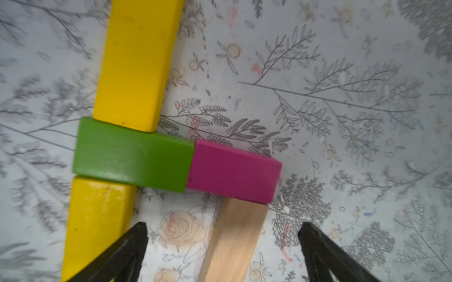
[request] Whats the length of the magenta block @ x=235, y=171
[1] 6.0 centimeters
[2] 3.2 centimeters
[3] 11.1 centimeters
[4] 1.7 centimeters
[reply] [1] 6.0 centimeters
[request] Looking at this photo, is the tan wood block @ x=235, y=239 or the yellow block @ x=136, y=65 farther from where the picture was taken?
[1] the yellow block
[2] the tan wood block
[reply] [2] the tan wood block
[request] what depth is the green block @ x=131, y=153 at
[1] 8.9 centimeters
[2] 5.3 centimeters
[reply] [1] 8.9 centimeters
